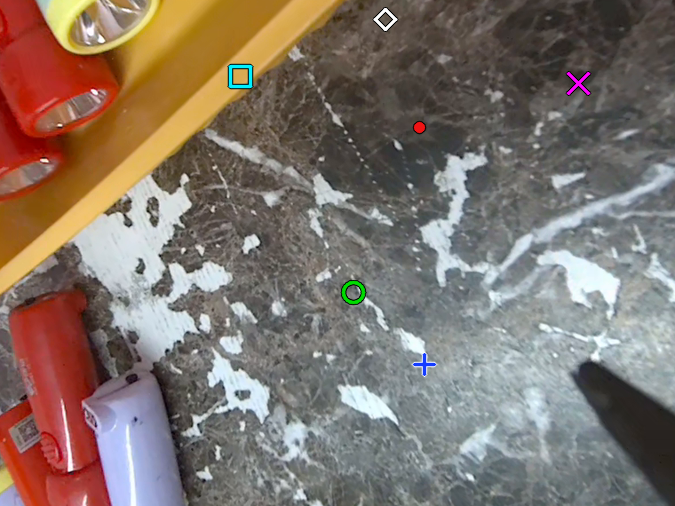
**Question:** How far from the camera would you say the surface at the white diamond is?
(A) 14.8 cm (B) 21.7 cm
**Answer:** (B)

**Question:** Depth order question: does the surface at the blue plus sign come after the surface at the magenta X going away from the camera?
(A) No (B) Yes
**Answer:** (B)

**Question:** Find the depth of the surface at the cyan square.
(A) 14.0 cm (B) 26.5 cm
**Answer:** (A)

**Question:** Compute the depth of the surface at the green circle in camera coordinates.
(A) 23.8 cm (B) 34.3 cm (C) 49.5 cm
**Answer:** (A)

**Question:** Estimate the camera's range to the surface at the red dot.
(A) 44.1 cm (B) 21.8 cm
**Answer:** (B)

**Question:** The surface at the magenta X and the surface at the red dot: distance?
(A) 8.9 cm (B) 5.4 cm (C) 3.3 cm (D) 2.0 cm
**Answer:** (B)

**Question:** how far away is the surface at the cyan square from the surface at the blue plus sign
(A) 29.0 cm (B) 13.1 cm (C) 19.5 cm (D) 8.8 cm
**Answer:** (B)

